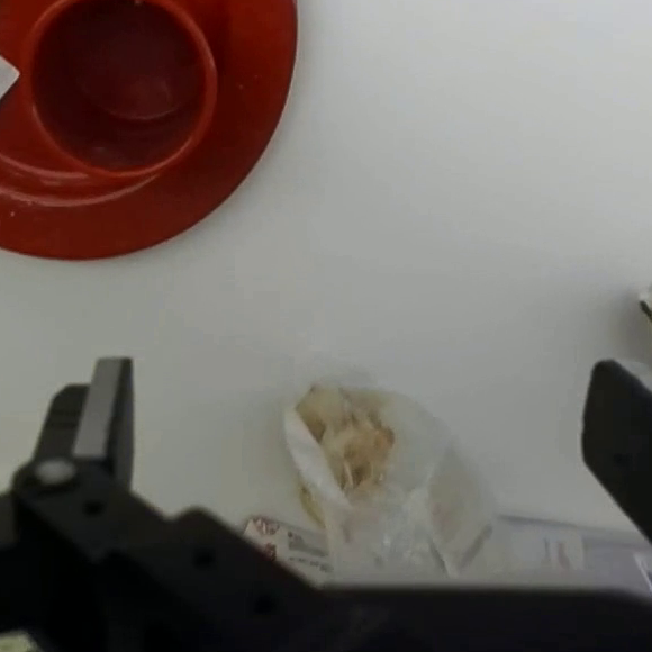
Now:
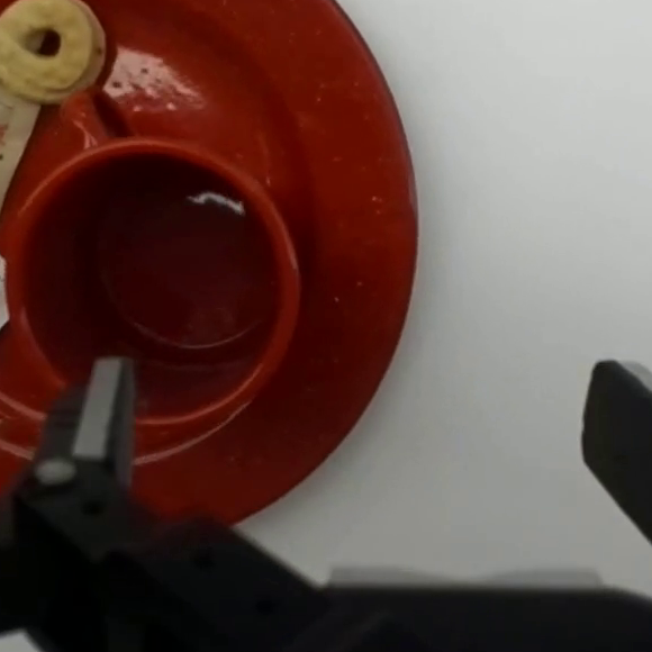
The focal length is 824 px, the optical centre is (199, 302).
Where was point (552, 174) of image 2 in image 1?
[391, 0]
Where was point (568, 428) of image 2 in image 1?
[389, 174]
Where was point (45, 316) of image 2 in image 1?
[46, 103]
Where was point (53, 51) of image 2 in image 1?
out of view
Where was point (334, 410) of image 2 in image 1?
[238, 164]
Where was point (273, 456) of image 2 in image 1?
[197, 195]
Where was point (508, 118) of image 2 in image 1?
out of view
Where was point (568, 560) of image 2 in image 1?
[384, 258]
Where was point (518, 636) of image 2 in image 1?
on the gripper
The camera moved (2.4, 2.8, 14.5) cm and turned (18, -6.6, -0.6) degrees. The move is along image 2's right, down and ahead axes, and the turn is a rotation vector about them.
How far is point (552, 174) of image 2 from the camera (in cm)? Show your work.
Same point in image 1: (391, 0)
Lens distortion: small
Corrected for the turn = (391, 0) rotated by (-18, 6.6, 0.6) degrees = (481, 269)
Parallax in y = 269 − 174 = 95 px
Pixels from centre = 269 − 302 = -33 px
Depth = (focal length × move down − pixels from centre × move ahead) ÷ parallax = (824 × 2.8 − (-33) × 14.5) ÷ 95 = (2307.2 − (-478.5)) ÷ 95 = 2785.7 ÷ 95 = 29.3 cm
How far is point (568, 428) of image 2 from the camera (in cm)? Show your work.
Same point in image 1: (389, 174)
Lens distortion: small
Corrected for the turn = (389, 174) rotated by (-18, 6.6, 0.6) degrees = (493, 438)
Parallax in x = 493 − 568 = -75 px
Pixels from centre = 493 − 199 = 294 px
Depth = (focal length × move right − pixels from centre × move ahead) ÷ parallax = (824 × 2.4 − 294 × 14.5) ÷ (-75) = (1977.6 − 4263) ÷ (-75) = -2285.4 ÷ (-75) = 30.5 cm
